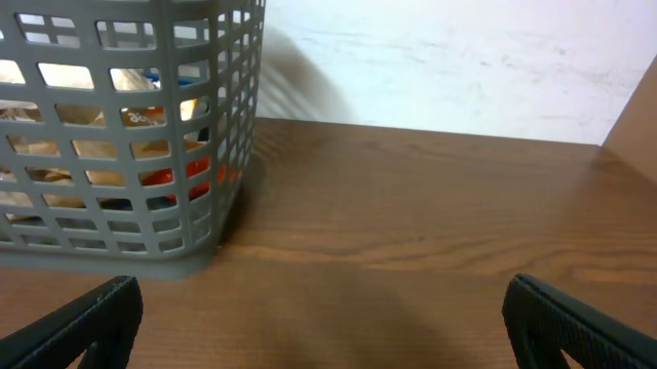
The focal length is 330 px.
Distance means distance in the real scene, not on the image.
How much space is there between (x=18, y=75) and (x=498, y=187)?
1.702ft

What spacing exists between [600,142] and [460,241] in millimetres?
483

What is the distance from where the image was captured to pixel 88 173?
0.218 metres

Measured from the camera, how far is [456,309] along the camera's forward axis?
0.298m

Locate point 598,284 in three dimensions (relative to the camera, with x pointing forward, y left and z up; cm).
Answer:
(33.6, -27.9, -10.4)

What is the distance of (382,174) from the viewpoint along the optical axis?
1.575 ft

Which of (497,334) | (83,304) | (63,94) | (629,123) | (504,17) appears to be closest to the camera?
(83,304)

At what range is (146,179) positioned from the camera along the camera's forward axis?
23.2 cm

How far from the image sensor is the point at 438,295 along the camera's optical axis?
308 mm

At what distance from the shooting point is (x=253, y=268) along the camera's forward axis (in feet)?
1.043

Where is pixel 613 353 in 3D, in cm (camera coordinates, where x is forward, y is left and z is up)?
(5.9, -5.1, -3.0)

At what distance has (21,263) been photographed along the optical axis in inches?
11.28

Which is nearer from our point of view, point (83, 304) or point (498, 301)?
point (83, 304)

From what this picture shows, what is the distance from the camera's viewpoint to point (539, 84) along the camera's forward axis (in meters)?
0.578

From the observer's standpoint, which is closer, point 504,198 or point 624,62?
point 504,198

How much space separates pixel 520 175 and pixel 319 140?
1.055 feet

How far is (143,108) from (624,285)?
0.462 m

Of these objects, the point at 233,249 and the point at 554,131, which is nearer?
the point at 233,249

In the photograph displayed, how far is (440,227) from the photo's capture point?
39.2cm

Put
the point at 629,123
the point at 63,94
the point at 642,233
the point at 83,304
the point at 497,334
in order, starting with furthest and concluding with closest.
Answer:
the point at 629,123 → the point at 642,233 → the point at 497,334 → the point at 63,94 → the point at 83,304

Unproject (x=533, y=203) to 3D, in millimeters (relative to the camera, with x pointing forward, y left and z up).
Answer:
(451, -283, -28)

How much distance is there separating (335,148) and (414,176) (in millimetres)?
135

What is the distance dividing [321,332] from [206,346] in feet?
0.291
